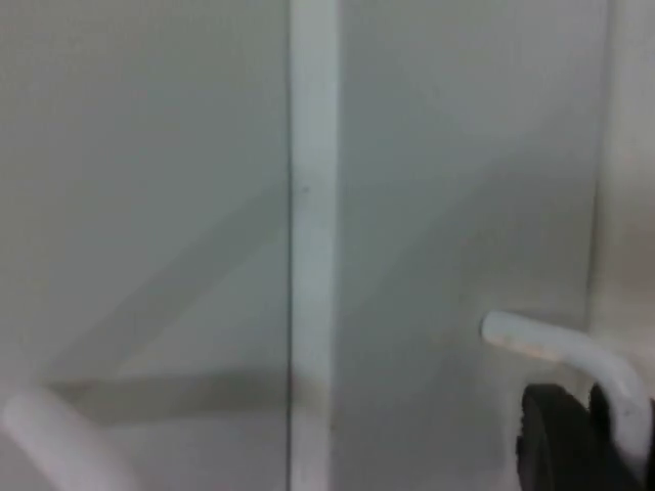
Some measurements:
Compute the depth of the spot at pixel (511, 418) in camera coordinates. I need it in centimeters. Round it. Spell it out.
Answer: fourteen centimetres
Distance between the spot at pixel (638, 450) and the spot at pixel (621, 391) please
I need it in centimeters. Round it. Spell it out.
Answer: one centimetre
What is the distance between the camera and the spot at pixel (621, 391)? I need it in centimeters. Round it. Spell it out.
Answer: eleven centimetres
